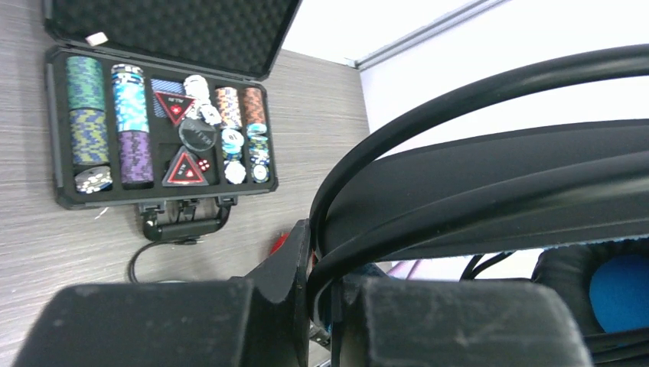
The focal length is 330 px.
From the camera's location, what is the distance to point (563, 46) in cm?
65.8

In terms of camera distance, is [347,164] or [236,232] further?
[236,232]

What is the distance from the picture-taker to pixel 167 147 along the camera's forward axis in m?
0.503

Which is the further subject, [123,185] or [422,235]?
[123,185]

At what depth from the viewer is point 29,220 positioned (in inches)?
16.23

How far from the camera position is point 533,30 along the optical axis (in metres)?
0.690

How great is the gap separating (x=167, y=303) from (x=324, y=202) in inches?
3.08

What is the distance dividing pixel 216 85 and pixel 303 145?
9.96 inches

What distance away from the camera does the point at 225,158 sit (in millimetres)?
566

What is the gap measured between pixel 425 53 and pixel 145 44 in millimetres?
659

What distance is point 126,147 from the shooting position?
17.47 inches

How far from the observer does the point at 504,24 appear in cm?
72.7

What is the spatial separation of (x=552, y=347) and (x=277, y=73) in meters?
0.770

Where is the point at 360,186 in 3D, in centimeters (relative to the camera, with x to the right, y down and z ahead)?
(1.1, 0.0, 10.1)

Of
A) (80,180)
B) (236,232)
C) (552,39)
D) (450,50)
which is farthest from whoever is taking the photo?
(450,50)

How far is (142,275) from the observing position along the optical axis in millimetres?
492

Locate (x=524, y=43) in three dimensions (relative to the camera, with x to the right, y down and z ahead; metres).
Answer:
(0.431, -0.307, 0.704)

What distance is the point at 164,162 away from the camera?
1.638 ft

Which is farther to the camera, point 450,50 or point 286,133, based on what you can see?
point 450,50

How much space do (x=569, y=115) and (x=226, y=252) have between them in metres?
0.722

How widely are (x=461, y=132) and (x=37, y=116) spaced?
813 millimetres

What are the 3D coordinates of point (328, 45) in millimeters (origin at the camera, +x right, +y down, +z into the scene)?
(11, -359, 843)

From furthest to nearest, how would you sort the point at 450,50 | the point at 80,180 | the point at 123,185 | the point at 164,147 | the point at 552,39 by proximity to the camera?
the point at 450,50, the point at 552,39, the point at 164,147, the point at 123,185, the point at 80,180
